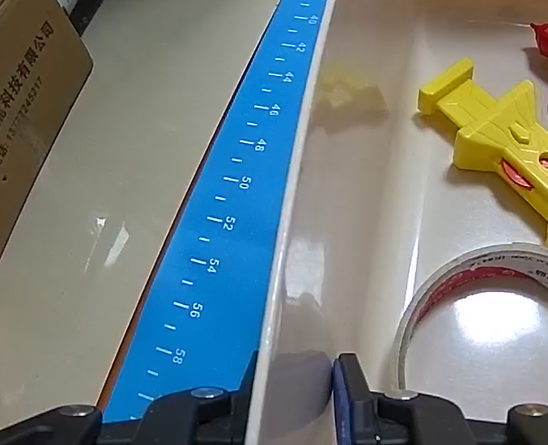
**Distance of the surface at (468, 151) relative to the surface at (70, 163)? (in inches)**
28.2

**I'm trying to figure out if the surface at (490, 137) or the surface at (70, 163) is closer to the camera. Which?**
surface at (490, 137)

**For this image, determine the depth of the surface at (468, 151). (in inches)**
8.6

